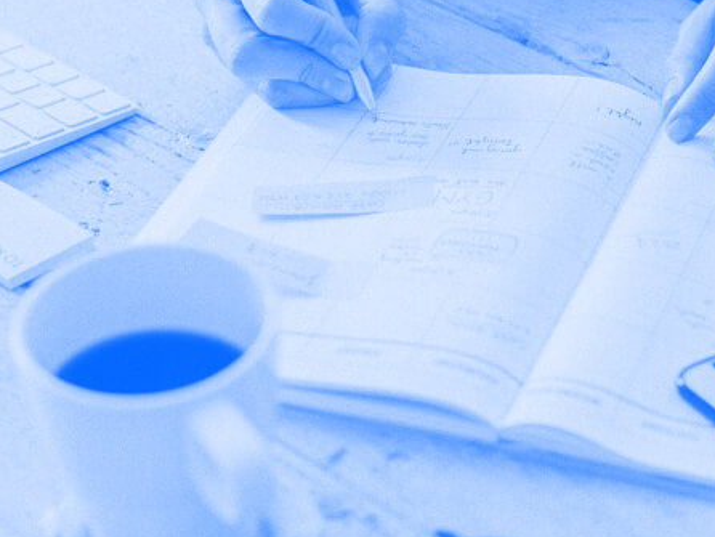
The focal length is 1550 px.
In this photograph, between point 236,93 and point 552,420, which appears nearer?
point 552,420

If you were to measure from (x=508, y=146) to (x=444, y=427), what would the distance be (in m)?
0.20

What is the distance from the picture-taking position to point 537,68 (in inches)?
34.5

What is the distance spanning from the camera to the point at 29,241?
75 centimetres

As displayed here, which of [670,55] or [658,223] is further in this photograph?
[670,55]

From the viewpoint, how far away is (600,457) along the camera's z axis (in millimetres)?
609

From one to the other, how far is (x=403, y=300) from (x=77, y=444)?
21 cm

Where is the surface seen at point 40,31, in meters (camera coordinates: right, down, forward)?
(-0.19, -0.14, 0.93)

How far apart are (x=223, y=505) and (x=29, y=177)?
14.1 inches

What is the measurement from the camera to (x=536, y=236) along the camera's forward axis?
2.34ft

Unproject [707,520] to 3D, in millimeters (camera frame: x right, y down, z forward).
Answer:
(133, 95, 586)

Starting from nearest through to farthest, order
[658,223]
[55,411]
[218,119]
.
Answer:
[55,411] < [658,223] < [218,119]

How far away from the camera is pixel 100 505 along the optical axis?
1.71 ft

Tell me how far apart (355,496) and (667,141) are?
0.28 meters

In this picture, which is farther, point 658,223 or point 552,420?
point 658,223

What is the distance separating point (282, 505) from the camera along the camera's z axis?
59cm

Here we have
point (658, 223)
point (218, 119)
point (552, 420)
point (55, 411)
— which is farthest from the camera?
point (218, 119)

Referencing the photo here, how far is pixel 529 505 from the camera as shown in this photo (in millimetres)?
599

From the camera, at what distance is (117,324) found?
557mm

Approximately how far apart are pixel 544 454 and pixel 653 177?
196mm

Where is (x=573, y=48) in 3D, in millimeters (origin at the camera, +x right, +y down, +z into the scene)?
(125, -128, 894)

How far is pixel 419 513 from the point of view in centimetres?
60

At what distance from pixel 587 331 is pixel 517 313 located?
3 cm
